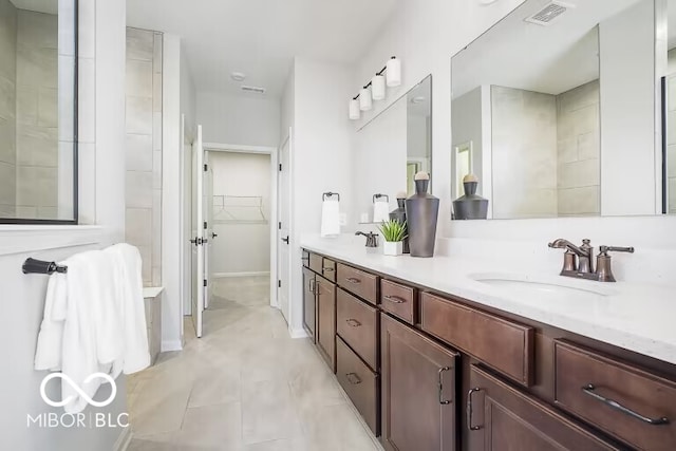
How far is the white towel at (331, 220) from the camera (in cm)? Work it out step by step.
Opposite edges: (329, 199), (329, 236)
Actual size ≈ 33.2 cm
Size in the image = 236 − 199 = 37 px
Focal length ≈ 330 px
Depth = focal length × actual size / size in the image = 330 × 33.2 / 37 = 296.1 cm
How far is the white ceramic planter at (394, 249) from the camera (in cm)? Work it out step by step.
Opposite edges: (382, 248), (403, 248)
Actual size ≈ 11.6 cm
Size in the image = 403 − 382 = 21 px
Depth = focal length × actual size / size in the image = 330 × 11.6 / 21 = 182.3 cm
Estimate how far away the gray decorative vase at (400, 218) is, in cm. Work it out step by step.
Opposite edges: (399, 197), (404, 253)
Actual size ≈ 37.2 cm
Size in the image = √((404 − 399)² + (253 − 197)²) = 56 px
Depth = focal length × actual size / size in the image = 330 × 37.2 / 56 = 219.2 cm
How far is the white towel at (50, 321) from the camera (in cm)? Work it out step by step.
Opposite edges: (56, 272), (47, 370)
Actual size ≈ 25.6 cm
Size in the image = √((56 − 47)² + (370 − 272)²) = 98 px
Depth = focal length × actual size / size in the image = 330 × 25.6 / 98 = 86.2 cm
